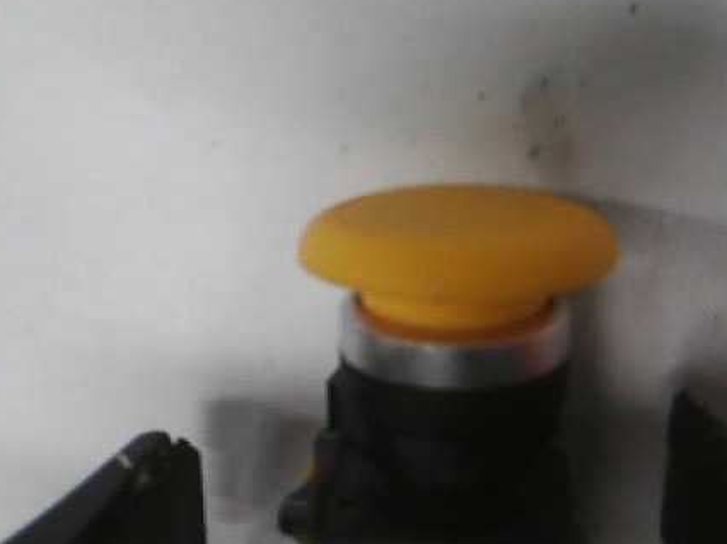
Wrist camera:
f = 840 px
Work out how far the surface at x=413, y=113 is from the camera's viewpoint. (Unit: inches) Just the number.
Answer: 5
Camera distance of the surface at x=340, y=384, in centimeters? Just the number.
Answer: 11
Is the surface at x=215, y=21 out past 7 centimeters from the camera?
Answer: Yep.
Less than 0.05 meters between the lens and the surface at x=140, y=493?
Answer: Nope.
